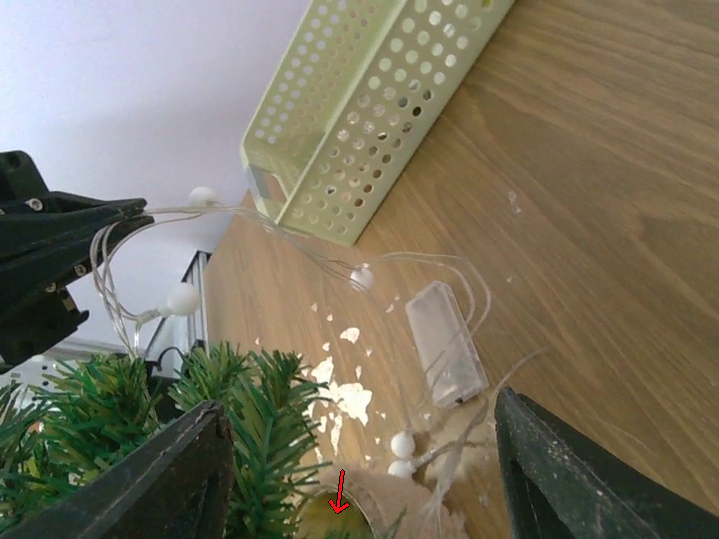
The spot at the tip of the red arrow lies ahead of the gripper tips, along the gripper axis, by 8.3 centimetres.
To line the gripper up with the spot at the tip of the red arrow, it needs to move 1.3 centimetres left.
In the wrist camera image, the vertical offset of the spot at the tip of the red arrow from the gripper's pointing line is 14.9 centimetres down.
